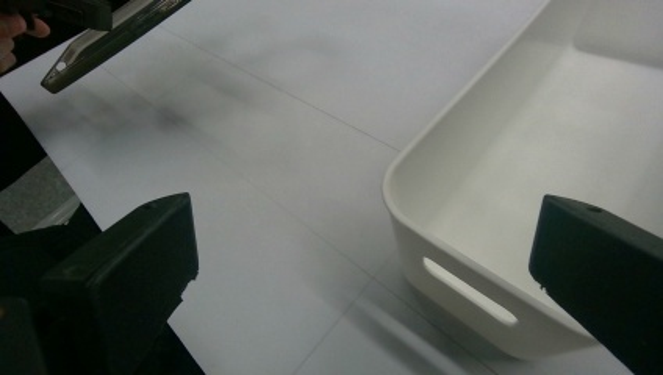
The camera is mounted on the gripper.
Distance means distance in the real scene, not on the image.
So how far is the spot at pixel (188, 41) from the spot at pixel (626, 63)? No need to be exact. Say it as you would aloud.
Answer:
four hundred forty-nine millimetres
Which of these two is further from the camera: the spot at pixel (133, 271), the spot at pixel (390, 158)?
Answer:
the spot at pixel (390, 158)
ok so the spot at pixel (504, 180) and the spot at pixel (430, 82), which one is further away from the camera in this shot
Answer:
the spot at pixel (430, 82)
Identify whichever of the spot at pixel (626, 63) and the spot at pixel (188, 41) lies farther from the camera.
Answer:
the spot at pixel (188, 41)
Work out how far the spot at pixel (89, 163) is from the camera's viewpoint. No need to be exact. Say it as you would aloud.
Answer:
three hundred thirty-one millimetres
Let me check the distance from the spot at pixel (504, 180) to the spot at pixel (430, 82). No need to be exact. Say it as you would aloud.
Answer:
one hundred eighteen millimetres
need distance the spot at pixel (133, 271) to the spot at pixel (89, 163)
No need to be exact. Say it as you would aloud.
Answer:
three hundred thirty-five millimetres
